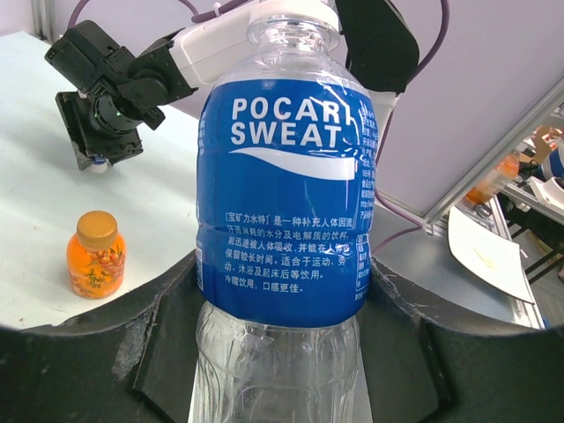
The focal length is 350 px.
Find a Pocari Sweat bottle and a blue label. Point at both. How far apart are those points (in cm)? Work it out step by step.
Pocari Sweat bottle: at (288, 132), depth: about 9.3 cm
Blue label: at (286, 165), depth: about 9.4 cm
Offset in the image plane: about 0.9 cm
Depth offset = 9.4 - 9.3 = 0.1 cm
Total distance = sqrt(offset in the image plane^2 + depth offset^2) = sqrt(0.9^2 + 0.1^2) = 0.9 cm
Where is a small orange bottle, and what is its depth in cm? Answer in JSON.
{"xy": [97, 247], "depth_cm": 37.8}
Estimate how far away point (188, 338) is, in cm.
11.0
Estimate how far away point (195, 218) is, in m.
0.589
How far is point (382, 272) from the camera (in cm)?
11.0
